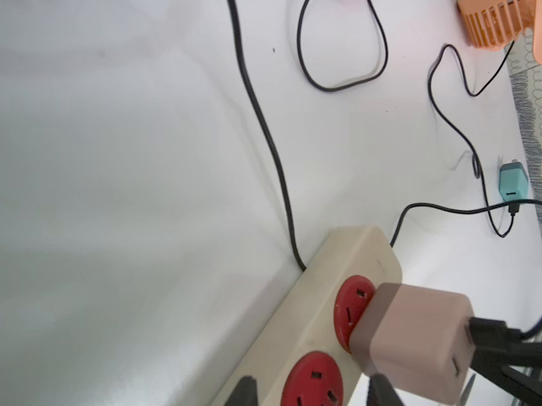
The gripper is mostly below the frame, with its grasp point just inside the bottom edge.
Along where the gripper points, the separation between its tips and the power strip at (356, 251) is 7.7 centimetres.
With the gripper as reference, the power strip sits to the right.
